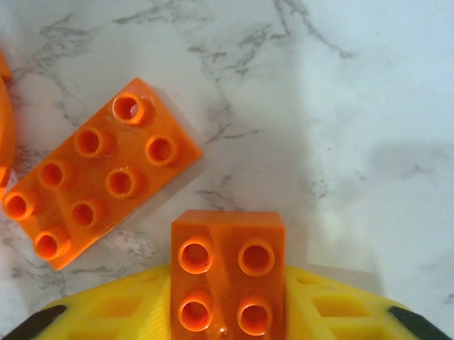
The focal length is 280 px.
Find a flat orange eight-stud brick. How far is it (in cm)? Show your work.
Pixel: (100, 173)
Endpoints: (68, 138), (128, 213)
Span in the image = sqrt((128 - 68)^2 + (213 - 138)^2) = 96 px
Actual span ≈ 3.1 cm
Depth = focal length * actual span / span in the image = 280 * 3.1 / 96 = 9.0 cm
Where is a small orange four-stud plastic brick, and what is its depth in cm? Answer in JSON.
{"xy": [227, 272], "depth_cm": 7.8}
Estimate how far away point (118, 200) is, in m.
0.087
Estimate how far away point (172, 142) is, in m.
0.082
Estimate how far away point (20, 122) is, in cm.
10.1
